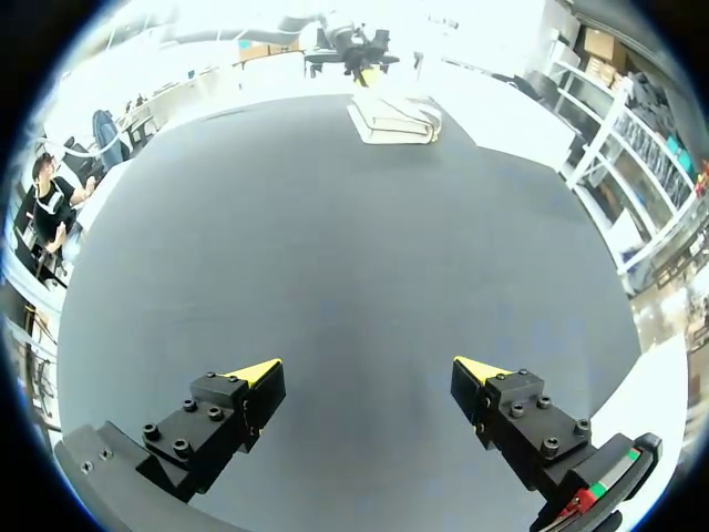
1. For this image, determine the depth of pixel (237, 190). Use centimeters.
30.2 centimeters
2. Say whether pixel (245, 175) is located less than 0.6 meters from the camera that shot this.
yes
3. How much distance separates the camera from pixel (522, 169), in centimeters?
42.7 centimeters
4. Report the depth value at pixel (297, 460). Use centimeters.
15.4 centimeters
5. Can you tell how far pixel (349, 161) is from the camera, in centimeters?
34.9 centimeters
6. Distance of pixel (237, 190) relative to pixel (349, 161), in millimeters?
184 millimeters
